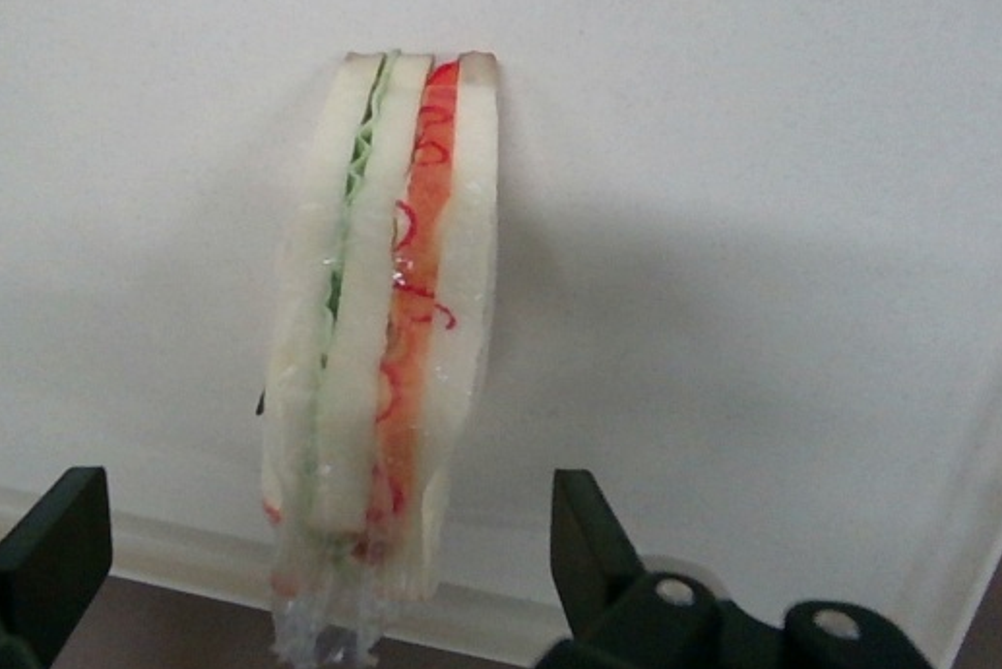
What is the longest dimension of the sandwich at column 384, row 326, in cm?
16.4 cm

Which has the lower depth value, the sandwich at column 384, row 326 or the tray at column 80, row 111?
The sandwich

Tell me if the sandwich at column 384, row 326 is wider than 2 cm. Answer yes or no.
Yes

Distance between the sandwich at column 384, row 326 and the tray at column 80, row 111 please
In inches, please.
5.5 in

